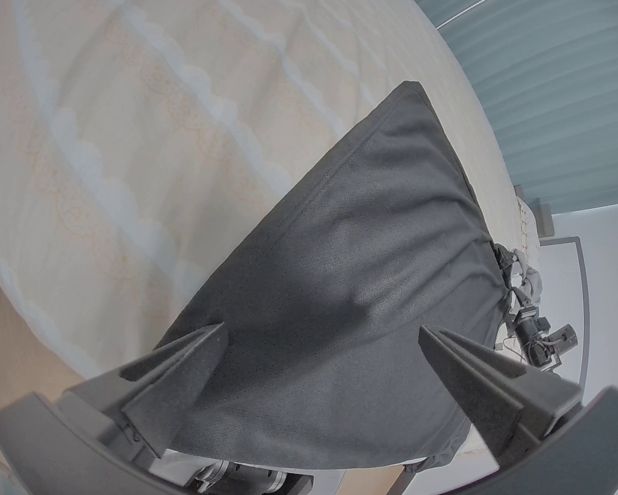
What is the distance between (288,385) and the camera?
0.11 metres

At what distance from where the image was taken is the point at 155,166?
8.4cm

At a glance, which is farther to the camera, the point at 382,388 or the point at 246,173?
the point at 382,388

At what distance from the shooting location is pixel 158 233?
0.09 meters

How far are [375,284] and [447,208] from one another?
0.17 m

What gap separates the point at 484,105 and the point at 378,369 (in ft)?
5.46

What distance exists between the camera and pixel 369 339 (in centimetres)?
14.7

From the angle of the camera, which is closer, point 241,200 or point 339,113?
point 241,200

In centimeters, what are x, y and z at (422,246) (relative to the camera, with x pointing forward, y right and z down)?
(19.2, 11.4, 0.0)

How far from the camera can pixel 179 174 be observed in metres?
0.09

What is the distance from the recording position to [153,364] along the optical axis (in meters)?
0.06

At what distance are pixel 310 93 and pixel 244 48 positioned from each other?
6.1cm

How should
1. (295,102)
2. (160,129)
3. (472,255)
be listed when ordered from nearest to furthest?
(160,129) < (295,102) < (472,255)

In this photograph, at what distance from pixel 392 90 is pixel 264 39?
0.17m

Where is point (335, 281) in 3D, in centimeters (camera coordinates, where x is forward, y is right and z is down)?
(13.3, 1.7, 2.2)

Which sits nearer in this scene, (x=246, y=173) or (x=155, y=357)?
(x=155, y=357)

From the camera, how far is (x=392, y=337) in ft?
0.54

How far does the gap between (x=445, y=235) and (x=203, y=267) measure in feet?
0.83

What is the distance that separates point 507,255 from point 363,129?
0.50m

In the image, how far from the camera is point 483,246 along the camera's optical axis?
0.31 m

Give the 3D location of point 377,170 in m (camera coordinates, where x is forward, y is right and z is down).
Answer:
(0.163, 0.059, -0.066)

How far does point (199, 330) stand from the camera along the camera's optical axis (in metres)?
0.08

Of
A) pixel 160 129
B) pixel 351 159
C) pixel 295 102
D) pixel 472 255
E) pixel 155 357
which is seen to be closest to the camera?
pixel 155 357
